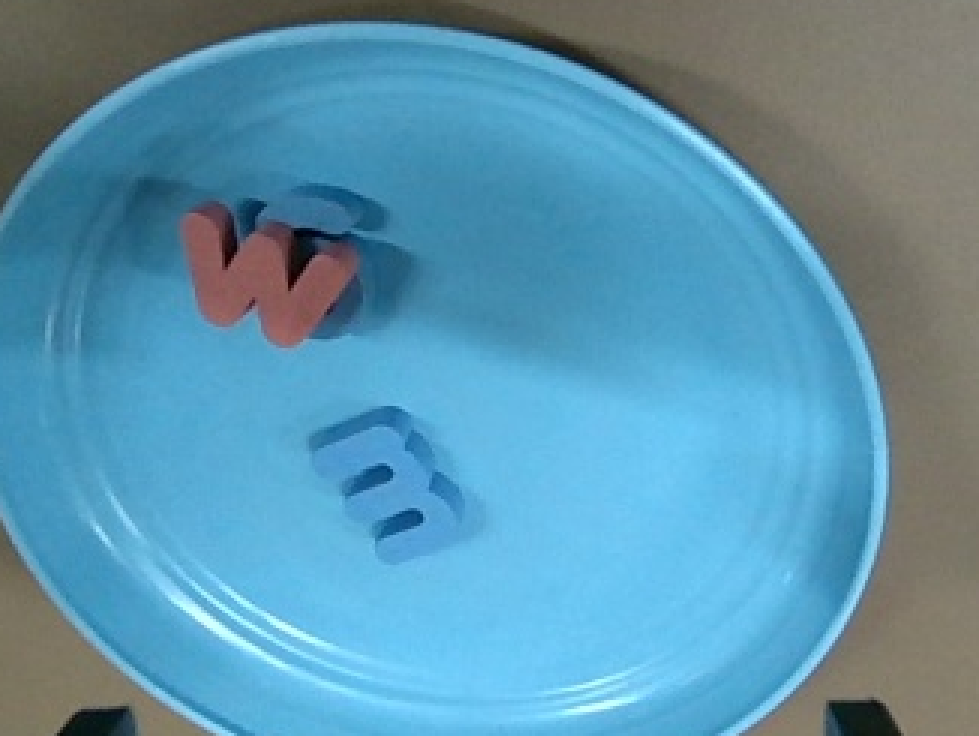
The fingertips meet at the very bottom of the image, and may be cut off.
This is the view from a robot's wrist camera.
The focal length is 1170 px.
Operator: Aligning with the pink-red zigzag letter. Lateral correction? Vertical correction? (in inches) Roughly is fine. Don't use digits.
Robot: Left by two inches / up by two inches.
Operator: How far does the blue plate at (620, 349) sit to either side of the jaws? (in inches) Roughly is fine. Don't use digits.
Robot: Right by one inch.
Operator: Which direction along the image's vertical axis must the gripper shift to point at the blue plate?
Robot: Up.
